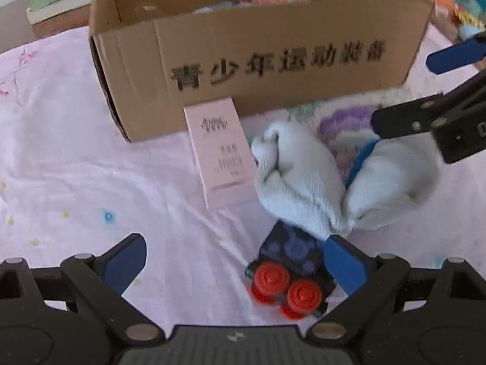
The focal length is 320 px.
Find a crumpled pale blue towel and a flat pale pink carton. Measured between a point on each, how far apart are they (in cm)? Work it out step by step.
Crumpled pale blue towel: at (303, 175), depth ≈ 16.9 cm
Flat pale pink carton: at (220, 150), depth ≈ 21.6 cm
Offset in the image plane ≈ 5.0 cm
Depth offset = 21.6 - 16.9 = 4.7 cm
Total distance = sqrt(offset in the image plane^2 + depth offset^2) = sqrt(5.0^2 + 4.7^2) = 6.9 cm
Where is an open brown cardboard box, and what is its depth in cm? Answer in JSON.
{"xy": [261, 47], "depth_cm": 21.8}
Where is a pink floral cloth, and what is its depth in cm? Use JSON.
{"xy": [27, 154], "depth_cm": 25.1}
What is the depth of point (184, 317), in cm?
17.7
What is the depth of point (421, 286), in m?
0.07
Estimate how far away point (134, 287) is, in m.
0.19
